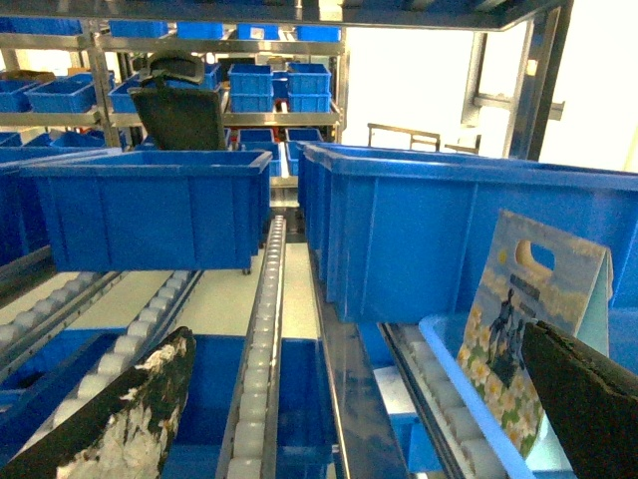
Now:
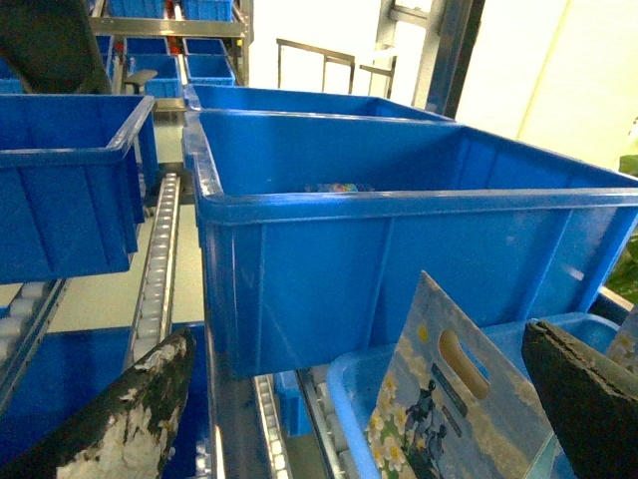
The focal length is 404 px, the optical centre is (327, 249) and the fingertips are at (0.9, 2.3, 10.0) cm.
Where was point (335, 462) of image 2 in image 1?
[427, 391]
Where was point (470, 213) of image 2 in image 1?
[545, 186]
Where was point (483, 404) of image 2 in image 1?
[551, 279]
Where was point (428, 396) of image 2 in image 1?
[508, 304]
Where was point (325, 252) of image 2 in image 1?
[421, 209]
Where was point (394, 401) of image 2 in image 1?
[479, 325]
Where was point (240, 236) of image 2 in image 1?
[359, 186]
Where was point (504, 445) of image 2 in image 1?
[568, 297]
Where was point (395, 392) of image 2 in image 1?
[480, 317]
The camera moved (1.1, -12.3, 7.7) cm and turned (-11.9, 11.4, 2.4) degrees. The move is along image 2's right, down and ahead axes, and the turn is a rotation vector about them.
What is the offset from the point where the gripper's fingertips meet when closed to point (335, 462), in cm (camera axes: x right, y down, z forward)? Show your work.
Match in image 1: (427, 391)
Lens distortion: small
With the camera's turn undone = (427, 391) rotated by (11.9, -11.4, -2.4) degrees = (345, 297)
Shift in y = 297 - 462 = -165 px
Pixels from centre = 297 - 249 = 48 px
Depth = (focal length * move down - pixels from centre * move ahead) / shift = (404 * (-12.3) - 48 * 7.7) / (-165) = (-4969.2 - 369.6) / (-165) = -5338.8 / (-165) = 32.4 cm
Right of the camera: about 0.6 cm
Down from the camera: about 17.3 cm
Offset = (right, down, depth) - fingertips = (0.6, 17.3, 32.4) - (0.9, 2.3, 10.0) = (-0.3, 15.0, 22.4) cm
Would the fingertips close on that exact spot? no
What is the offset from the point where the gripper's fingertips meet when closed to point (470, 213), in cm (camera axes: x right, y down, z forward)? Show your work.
Match in image 1: (545, 186)
Lens distortion: small
With the camera's turn undone = (545, 186) rotated by (11.9, -11.4, -2.4) degrees = (454, 97)
Shift in y = 97 - 213 = -116 px
Pixels from centre = 97 - 249 = -152 px
Depth = (focal length * move down - pixels from centre * move ahead) / shift = (404 * (-12.3) - (-152) * 7.7) / (-116) = (-4969.2 - (-1170.4)) / (-116) = -3798.8 / (-116) = 32.7 cm
Right of the camera = (x - centre x) * depth / focal length = (470 - 327) * 32.7 / 404 = 11.6 cm
Down from the camera = (y - centre y) * depth / focal length = (213 - 249) * 32.7 / 404 = -2.9 cm
Offset = (right, down, depth) - fingertips = (11.6, -2.9, 32.7) - (0.9, 2.3, 10.0) = (10.7, -5.2, 22.7) cm
Would the fingertips close on that exact spot? no
